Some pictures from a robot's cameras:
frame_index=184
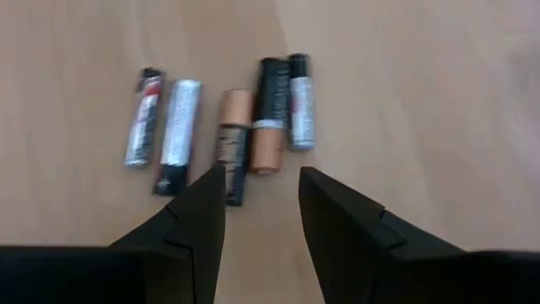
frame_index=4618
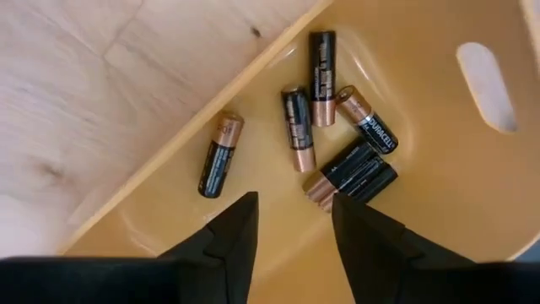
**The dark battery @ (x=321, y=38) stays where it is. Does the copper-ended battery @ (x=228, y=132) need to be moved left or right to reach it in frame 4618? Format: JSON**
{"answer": "right"}

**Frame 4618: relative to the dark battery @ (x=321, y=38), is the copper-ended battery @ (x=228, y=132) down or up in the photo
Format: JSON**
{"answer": "down"}

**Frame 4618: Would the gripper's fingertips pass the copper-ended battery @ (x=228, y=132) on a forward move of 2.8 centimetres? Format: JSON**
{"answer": false}

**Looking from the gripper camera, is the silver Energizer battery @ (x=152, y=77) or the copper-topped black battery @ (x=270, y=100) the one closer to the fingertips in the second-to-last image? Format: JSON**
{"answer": "copper-topped black battery"}

